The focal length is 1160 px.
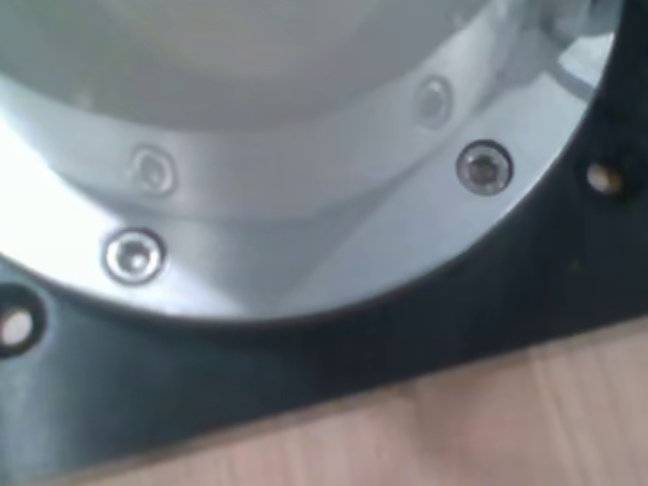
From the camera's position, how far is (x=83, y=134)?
0.114 m

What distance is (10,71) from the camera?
10.0 cm

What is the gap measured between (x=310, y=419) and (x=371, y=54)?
9.6cm

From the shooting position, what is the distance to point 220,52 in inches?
3.70

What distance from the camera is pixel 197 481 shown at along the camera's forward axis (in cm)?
18.6

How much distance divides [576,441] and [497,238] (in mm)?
37

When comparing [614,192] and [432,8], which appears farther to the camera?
[614,192]

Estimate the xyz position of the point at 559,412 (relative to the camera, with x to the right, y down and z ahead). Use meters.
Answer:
(0.038, 0.027, 0.185)

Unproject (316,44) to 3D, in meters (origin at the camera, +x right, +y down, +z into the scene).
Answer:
(-0.001, -0.016, 0.096)

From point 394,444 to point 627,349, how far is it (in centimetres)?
4.1

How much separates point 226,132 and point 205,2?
2.5 cm

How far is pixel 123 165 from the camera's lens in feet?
0.401

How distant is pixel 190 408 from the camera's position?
184mm

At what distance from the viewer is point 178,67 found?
0.314 ft

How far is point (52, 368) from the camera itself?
0.186 meters

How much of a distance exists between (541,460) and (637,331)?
0.026 m

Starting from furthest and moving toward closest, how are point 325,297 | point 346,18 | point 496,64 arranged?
point 325,297
point 496,64
point 346,18

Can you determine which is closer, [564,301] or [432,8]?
[432,8]

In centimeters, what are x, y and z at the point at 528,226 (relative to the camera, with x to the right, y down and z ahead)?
(3.2, -0.3, 17.9)

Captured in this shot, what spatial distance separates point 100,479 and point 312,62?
0.107m

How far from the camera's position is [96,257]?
172 millimetres

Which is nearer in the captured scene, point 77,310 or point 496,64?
point 496,64

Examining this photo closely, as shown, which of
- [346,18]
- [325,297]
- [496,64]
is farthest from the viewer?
[325,297]
